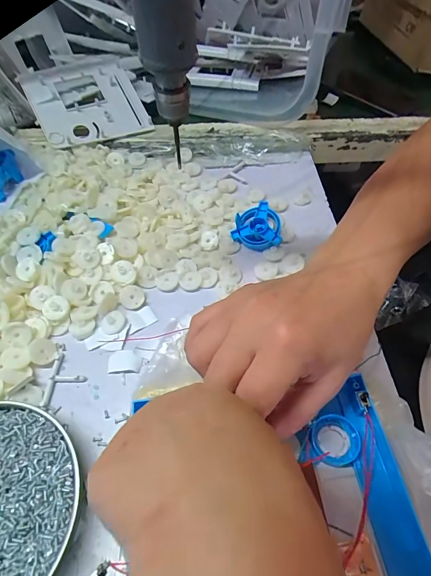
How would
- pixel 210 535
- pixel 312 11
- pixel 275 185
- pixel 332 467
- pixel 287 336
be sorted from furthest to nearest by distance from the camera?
pixel 312 11 → pixel 275 185 → pixel 332 467 → pixel 287 336 → pixel 210 535

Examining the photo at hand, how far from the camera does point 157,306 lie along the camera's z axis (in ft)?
1.102

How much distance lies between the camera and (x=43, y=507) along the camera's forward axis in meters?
0.219

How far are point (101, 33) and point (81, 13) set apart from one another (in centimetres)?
3.9

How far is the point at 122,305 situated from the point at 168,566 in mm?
261

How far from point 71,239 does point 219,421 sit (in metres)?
0.291

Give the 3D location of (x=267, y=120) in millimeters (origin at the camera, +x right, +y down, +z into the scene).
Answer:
(75, -243, 500)

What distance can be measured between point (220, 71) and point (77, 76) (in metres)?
0.226

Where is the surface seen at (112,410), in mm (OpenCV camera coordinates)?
(-83, 98, 276)

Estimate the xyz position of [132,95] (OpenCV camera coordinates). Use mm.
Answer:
(-121, -279, 500)

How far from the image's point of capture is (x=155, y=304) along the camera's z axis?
13.28 inches

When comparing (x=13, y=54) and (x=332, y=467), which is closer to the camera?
(x=332, y=467)

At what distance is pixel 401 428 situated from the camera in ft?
0.764

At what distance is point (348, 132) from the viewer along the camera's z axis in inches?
19.59

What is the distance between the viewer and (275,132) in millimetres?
490

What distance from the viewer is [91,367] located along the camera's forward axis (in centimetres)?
29.8

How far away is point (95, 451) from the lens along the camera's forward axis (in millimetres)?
258

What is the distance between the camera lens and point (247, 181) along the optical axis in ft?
1.479

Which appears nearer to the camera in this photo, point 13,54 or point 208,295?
point 208,295

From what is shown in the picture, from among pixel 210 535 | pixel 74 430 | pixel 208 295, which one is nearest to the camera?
pixel 210 535

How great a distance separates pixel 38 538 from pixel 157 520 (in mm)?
163

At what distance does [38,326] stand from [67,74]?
1.264 ft
